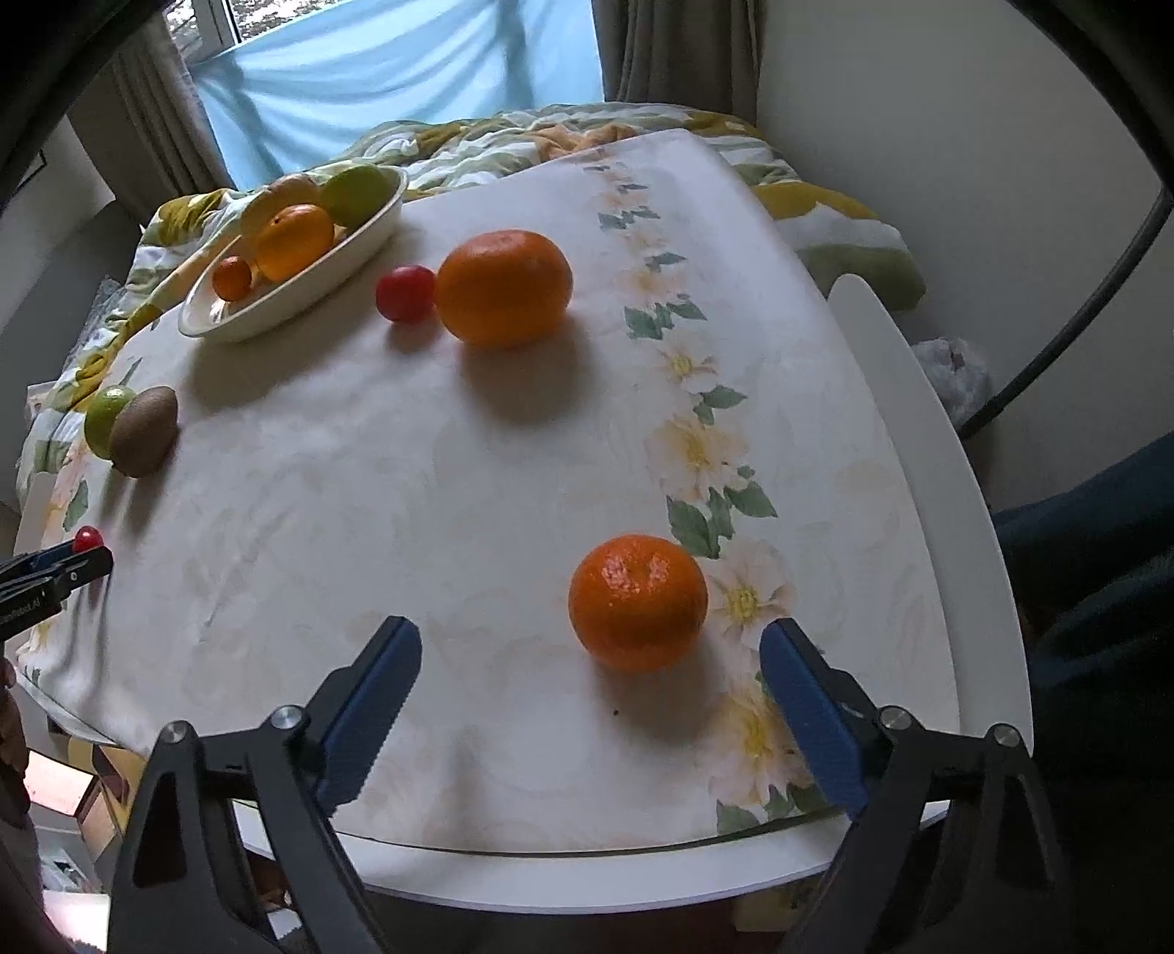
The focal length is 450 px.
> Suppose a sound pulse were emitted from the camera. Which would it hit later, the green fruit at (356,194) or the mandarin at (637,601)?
the green fruit
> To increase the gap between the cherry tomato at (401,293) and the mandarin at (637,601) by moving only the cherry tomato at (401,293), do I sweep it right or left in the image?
left
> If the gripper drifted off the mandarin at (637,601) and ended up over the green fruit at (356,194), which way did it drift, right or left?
left
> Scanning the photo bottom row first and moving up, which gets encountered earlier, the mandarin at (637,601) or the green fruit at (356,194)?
the mandarin
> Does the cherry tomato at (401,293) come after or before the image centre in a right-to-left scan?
after
